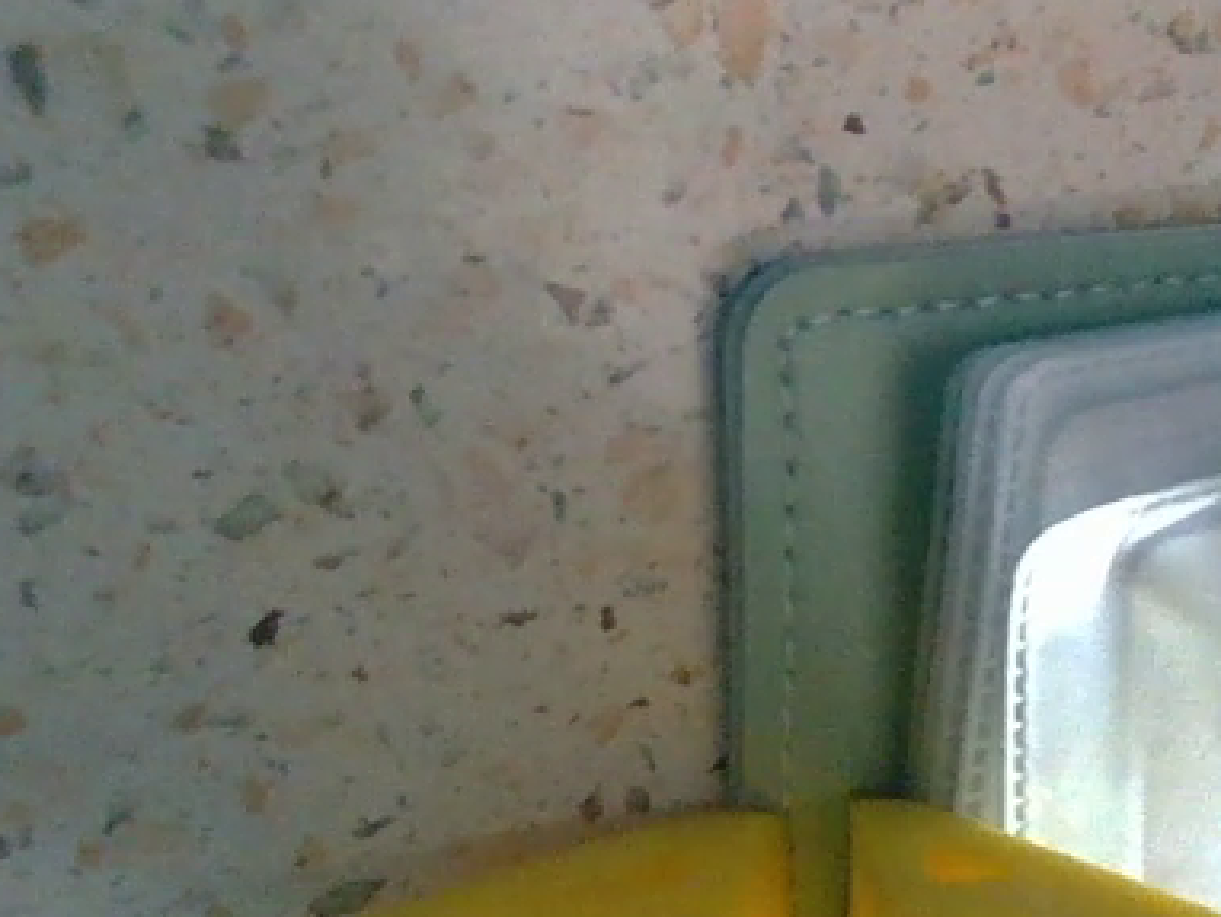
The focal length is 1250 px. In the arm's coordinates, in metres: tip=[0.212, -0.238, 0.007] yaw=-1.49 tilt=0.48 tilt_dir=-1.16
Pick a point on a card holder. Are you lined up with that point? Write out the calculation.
Card holder: pixel (826, 563)
Going straight down, the gripper lands at: (793, 857)
Gap right in the picture ~ 0.001 m
Gap up in the picture ~ 0.025 m
Picture right, in the arm's axes = (cos(yaw), sin(yaw)) = (cos(-1.49), sin(-1.49)) = (0.081, -0.997)
Picture up, in the arm's axes = (-sin(yaw), cos(yaw)) = (0.997, 0.081)
Move = gap right * picture right + gap up * picture up = 0.001 * (0.081, -0.997) + 0.025 * (0.997, 0.081) = (0.025, 0.001) m
New position = tip + move = (0.212, -0.238) + (0.025, 0.001) = (0.237, -0.237) m
Distance to move = sqrt(0.025**2 + 0.001**2) = 0.025 m
Lined up (within 0.02 m)? 0.025 >= 0.02, so no
